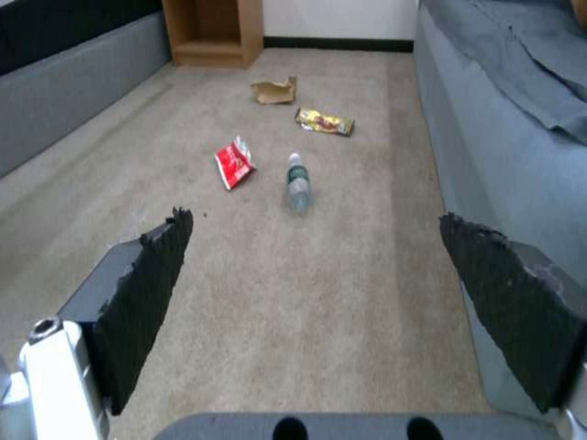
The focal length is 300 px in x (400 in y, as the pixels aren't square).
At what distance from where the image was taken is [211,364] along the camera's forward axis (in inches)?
19.09

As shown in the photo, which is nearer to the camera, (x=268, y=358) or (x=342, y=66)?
(x=268, y=358)

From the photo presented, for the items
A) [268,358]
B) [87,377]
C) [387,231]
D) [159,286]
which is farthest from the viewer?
[387,231]

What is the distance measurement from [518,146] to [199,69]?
144.1 centimetres

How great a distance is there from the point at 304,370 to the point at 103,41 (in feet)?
4.094

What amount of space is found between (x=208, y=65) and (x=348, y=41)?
753 mm

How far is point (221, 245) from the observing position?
66.4 centimetres

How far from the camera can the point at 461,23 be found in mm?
621

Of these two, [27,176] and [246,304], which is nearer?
[246,304]

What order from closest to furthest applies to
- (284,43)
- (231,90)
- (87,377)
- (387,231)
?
(87,377)
(387,231)
(231,90)
(284,43)

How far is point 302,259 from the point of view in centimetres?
63.2

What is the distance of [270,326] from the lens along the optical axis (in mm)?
528

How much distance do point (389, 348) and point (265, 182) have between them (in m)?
0.469

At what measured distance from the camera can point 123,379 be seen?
74 millimetres

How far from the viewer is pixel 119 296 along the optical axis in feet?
0.241

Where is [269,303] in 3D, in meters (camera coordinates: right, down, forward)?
(-0.048, 0.116, 0.561)

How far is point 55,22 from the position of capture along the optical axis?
99.9 cm

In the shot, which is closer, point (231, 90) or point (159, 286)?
point (159, 286)

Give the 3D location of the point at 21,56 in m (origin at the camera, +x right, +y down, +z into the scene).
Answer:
(-0.837, -0.378, 0.910)

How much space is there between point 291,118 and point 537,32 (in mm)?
722

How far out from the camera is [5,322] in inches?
21.64

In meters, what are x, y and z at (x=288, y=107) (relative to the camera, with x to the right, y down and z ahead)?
(-0.025, -0.330, 1.151)

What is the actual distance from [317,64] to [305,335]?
122.8 cm
